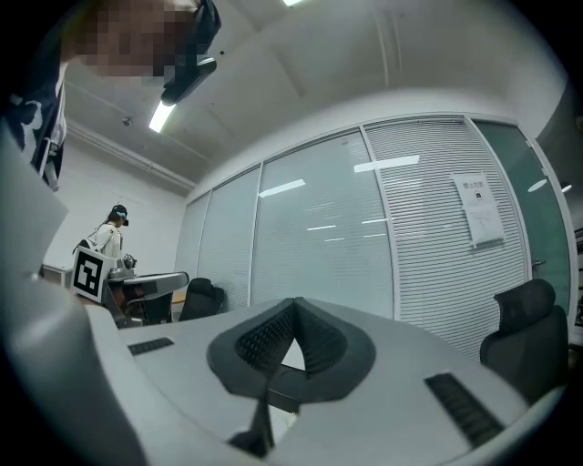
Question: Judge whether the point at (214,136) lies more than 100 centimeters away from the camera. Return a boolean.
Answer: true

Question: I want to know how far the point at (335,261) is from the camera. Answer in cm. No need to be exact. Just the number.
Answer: 87

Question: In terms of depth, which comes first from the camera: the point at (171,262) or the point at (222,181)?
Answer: point at (222,181)

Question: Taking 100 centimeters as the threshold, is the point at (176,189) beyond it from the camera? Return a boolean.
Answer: true

